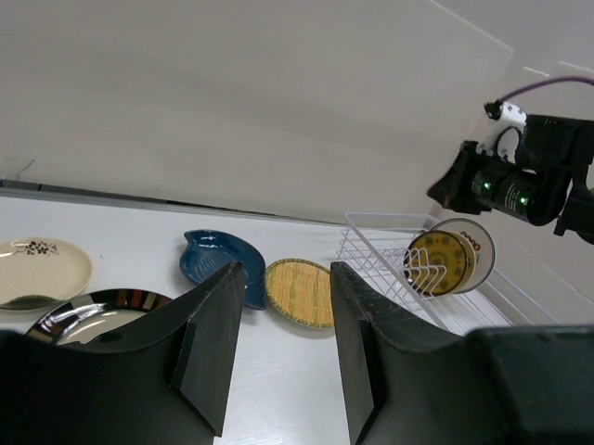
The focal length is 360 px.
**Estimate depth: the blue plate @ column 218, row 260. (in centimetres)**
68.4 cm or so.

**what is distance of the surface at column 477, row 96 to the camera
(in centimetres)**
The surface at column 477, row 96 sits about 95.0 cm away.

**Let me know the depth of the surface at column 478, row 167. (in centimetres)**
48.1 cm, roughly.

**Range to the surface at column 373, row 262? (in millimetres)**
It's about 883 mm away.

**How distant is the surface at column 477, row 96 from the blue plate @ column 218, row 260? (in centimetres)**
Looks like 78.9 cm.

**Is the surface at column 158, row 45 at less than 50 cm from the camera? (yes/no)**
no

